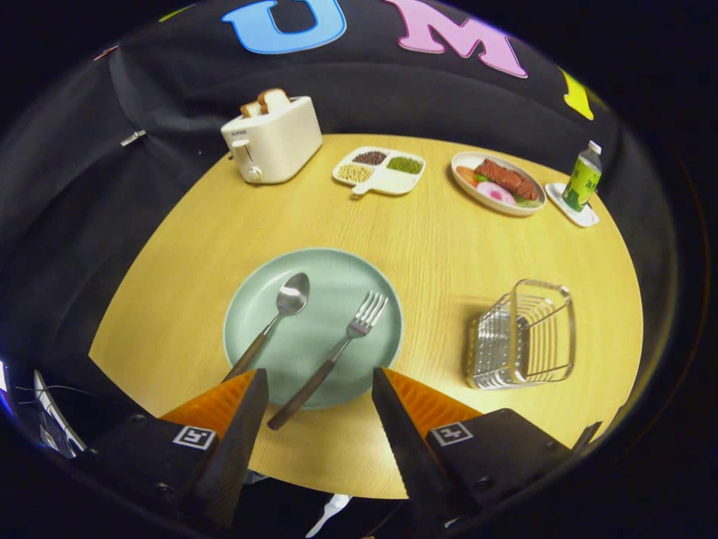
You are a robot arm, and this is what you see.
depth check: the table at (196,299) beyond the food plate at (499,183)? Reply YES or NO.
NO
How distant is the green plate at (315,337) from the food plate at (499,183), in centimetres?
I'd say 47.8 centimetres.
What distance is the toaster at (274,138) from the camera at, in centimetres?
About 37.2 centimetres.
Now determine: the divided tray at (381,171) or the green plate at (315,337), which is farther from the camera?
That's the divided tray.
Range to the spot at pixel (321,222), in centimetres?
That's 38.2 centimetres.
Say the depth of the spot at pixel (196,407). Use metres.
It's 0.077 metres away.
